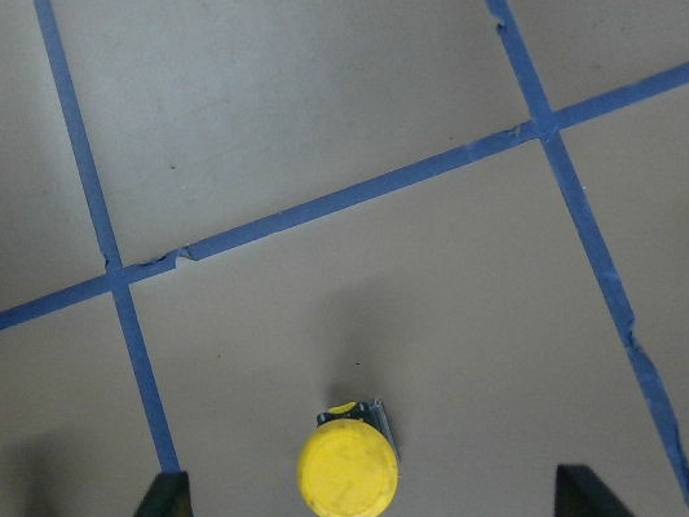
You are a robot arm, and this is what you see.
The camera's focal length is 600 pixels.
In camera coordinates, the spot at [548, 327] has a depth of 0.293 m.
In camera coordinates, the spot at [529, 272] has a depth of 0.298 m.
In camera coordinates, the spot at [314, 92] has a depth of 0.325 m.
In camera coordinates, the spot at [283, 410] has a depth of 0.308 m.
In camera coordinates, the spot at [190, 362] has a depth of 0.317 m.
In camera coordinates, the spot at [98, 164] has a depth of 0.338 m.
